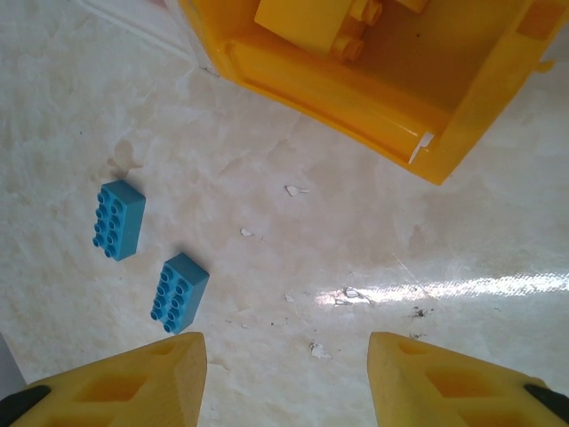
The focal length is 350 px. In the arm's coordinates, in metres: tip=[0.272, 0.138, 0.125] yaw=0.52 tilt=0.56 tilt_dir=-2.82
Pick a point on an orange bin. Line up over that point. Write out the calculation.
Orange bin: at (425, 76)
Going straight down, the gripper lands at: (399, 220)
Gap right in the picture ≈ 0.005 m
Gap up in the picture ≈ 0.072 m
Picture right, in the arm's axes = (cos(yaw), sin(yaw)) = (cos(0.52), sin(0.52)) = (0.868, 0.497)
Picture up, in the arm's axes = (-sin(yaw), cos(yaw)) = (-0.497, 0.868)
Move = gap right × picture right + gap up × picture up = 0.005 × (0.868, 0.497) + 0.072 × (-0.497, 0.868) = (-0.031, 0.065) m
New position = tip + move = (0.272, 0.138) + (-0.031, 0.065) = (0.241, 0.203) m
Length of the move = √((-0.031)² + 0.065²) = 0.072 m
Lined up already (within 0.02 m)? 0.072 ≥ 0.02, so no
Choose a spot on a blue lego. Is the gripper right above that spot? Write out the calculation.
Blue lego: at (119, 213)
Going straight down, the gripper lands at: (399, 220)
Gap right in the picture ≈ -0.211 m
Gap up in the picture ≈ -0.026 m
Picture right, in the arm's axes = (cos(yaw), sin(yaw)) = (cos(0.52), sin(0.52)) = (0.868, 0.497)
Picture up, in the arm's axes = (-sin(yaw), cos(yaw)) = (-0.497, 0.868)
Move = gap right × picture right + gap up × picture up = -0.211 × (0.868, 0.497) + (-0.026) × (-0.497, 0.868) = (-0.170, -0.127) m
New position = tip + move = (0.272, 0.138) + (-0.170, -0.127) = (0.102, 0.011) m
Length of the move = √((-0.170)² + (-0.127)²) = 0.212 m
Lined up (within 0.02 m)? 0.212 ≥ 0.02, so no
